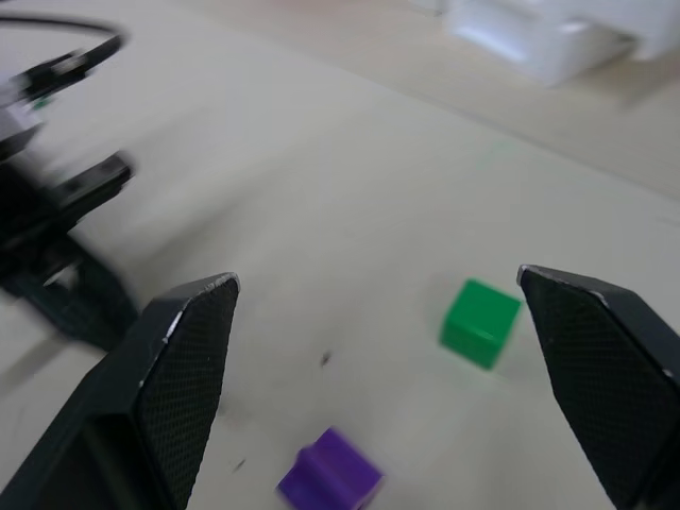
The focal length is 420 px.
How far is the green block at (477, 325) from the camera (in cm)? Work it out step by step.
Real span ≈ 3.6 cm
Edges: (461, 355), (497, 290)
Apparent span = √((497 - 461)² + (355 - 290)²) = 74 px
Depth = focal length · real span / apparent span = 420 · 3.6 / 74 = 20.4 cm
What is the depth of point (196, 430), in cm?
7.4
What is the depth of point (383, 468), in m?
0.174
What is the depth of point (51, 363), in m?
0.218
